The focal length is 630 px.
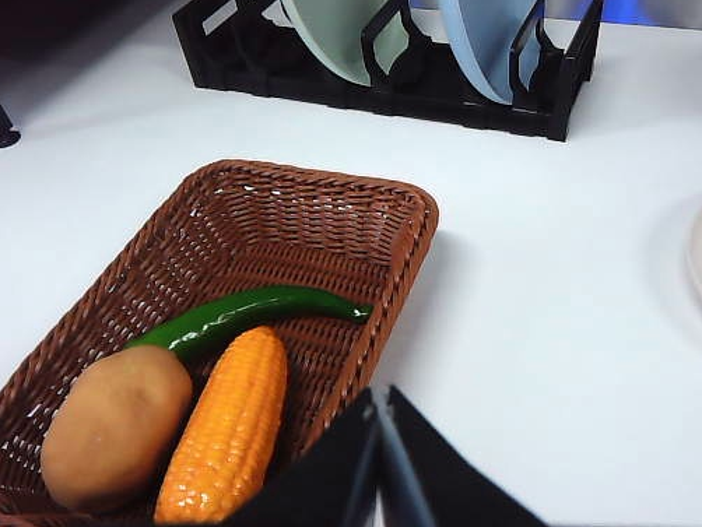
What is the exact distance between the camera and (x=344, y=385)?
33.2 centimetres

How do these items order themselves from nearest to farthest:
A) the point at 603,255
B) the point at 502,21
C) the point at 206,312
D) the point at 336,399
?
1. the point at 336,399
2. the point at 206,312
3. the point at 603,255
4. the point at 502,21

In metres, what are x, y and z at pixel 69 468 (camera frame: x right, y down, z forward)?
(-0.139, 0.102, 0.316)

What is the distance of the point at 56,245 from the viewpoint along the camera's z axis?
0.553 meters

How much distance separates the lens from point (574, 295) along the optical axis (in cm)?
44.1

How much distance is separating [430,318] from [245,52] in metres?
0.399

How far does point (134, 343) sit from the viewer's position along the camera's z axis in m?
0.389

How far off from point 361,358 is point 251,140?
35.5 cm

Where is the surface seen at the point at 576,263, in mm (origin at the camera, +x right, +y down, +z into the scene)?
(168, 0, 463)

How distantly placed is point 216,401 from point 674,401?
0.882ft

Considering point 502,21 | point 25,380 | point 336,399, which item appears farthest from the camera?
point 502,21

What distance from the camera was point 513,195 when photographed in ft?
1.731

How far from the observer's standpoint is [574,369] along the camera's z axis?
397 millimetres

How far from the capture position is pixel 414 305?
0.454 m

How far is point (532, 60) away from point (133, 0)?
60.6 centimetres

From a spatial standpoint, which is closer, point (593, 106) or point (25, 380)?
point (25, 380)

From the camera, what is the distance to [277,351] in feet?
1.239

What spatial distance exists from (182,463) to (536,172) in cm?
38.0

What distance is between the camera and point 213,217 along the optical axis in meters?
0.488

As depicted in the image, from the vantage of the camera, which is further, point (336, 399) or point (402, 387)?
point (402, 387)

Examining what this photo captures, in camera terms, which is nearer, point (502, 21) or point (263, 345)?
point (263, 345)

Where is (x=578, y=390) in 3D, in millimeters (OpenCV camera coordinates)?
(142, 80, 386)

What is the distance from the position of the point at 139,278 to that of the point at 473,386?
0.768 feet
